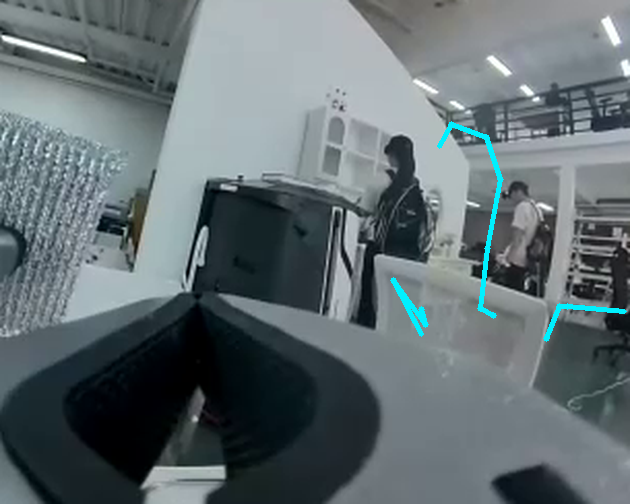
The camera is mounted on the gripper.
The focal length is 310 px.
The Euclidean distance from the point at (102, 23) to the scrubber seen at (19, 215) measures 4.1 m.
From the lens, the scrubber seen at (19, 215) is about 0.1 m away.
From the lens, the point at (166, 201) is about 1.5 m away.
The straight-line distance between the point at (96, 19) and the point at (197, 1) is 1.8 m.
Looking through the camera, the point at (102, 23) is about 2.4 m away.
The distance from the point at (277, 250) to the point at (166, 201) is 0.7 m.
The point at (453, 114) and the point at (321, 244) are 6.6 m apart.
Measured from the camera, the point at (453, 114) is 6.6 m away.
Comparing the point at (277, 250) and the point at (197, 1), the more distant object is the point at (197, 1).
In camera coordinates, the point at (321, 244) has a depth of 1.4 m.
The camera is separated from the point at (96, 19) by 2.3 m.
